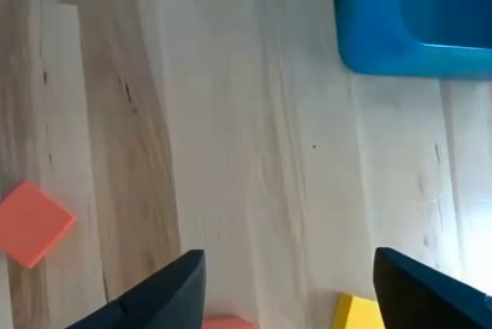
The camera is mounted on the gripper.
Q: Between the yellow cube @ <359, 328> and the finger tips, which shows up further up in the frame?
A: The finger tips are further up in the frame.
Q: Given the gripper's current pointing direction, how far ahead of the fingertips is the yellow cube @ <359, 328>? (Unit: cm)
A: 11.5 centimetres more.
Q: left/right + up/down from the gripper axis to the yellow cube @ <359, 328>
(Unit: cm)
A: Move the gripper 5.6 centimetres right and 11.6 centimetres down.
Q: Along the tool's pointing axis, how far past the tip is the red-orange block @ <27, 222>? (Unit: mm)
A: Close to 63 millimetres.
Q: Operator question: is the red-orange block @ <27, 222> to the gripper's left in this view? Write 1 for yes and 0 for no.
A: 1
